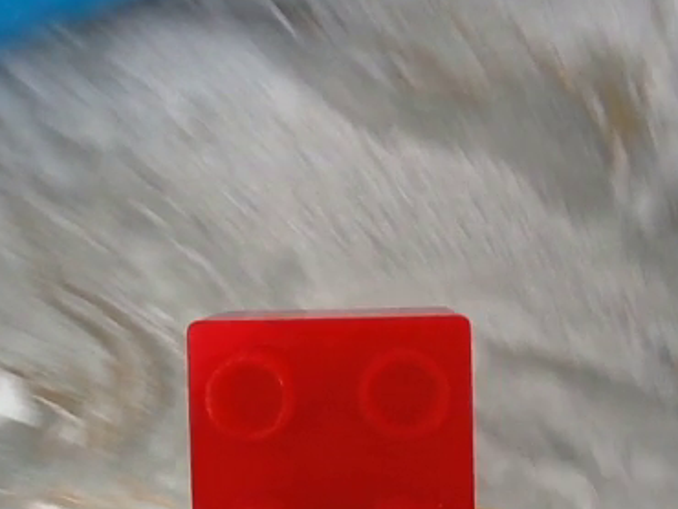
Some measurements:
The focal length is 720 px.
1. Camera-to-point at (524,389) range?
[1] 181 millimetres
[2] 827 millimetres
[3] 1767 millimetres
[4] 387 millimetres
[1]
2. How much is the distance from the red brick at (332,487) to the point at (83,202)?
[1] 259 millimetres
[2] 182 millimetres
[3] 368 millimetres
[2]
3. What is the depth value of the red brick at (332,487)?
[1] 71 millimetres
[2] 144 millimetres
[1]
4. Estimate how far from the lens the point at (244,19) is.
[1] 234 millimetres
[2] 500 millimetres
[1]
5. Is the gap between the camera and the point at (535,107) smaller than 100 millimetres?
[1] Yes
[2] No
[2]
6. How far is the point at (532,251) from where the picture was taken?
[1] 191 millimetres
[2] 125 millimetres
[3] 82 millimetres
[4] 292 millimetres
[1]
